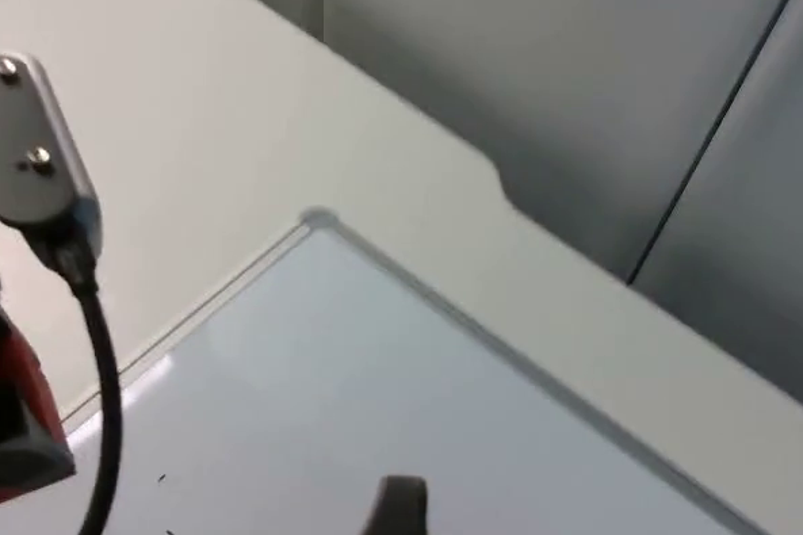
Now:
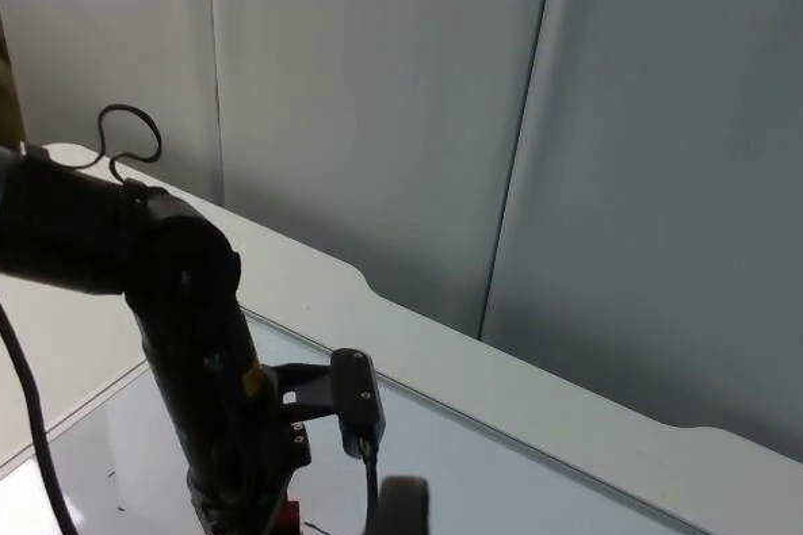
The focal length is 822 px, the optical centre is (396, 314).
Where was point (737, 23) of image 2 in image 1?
out of view
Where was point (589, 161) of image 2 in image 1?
out of view
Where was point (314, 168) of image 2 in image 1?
[450, 17]
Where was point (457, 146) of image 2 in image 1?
[667, 27]
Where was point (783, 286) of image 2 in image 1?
out of view
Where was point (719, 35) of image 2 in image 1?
out of view
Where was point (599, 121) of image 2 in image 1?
out of view
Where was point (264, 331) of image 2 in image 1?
[366, 262]
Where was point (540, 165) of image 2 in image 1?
[796, 80]
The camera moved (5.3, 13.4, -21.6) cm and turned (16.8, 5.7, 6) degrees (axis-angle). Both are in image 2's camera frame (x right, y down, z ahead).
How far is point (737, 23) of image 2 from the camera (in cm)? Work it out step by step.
Match in image 1: out of view, so can't triangulate
Estimated depth ≈ 63.6 cm
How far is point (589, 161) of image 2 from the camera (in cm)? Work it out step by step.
Match in image 1: out of view, so can't triangulate
Estimated depth ≈ 76.3 cm
